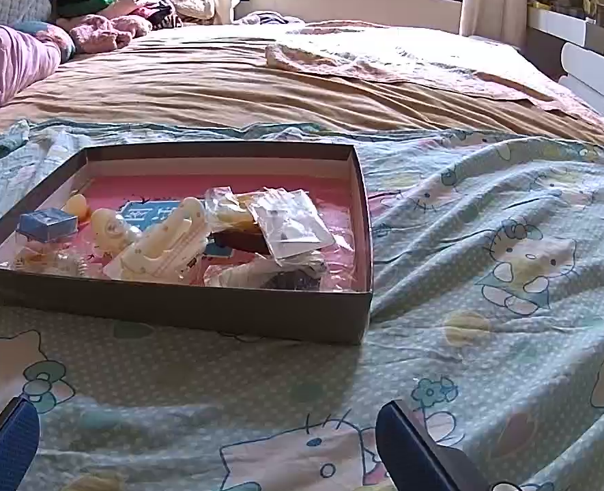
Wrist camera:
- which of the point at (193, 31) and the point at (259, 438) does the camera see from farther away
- The point at (193, 31).
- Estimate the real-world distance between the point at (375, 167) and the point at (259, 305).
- 10.3 in.
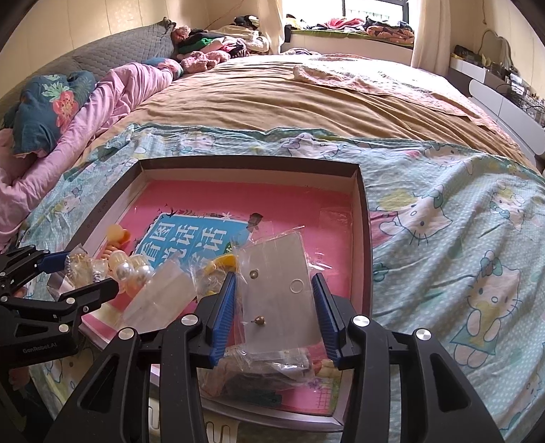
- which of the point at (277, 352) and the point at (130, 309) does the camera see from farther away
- The point at (130, 309).
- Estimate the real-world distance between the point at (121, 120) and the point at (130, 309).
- 33.4 in.
